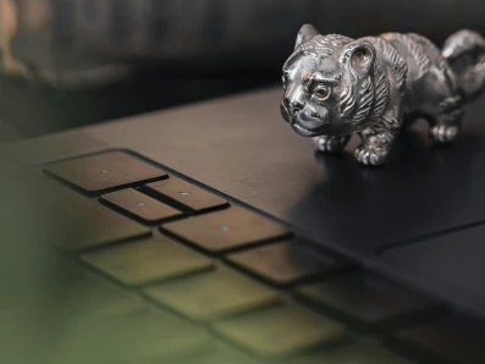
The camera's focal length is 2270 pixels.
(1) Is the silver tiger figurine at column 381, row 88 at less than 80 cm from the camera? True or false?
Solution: True.
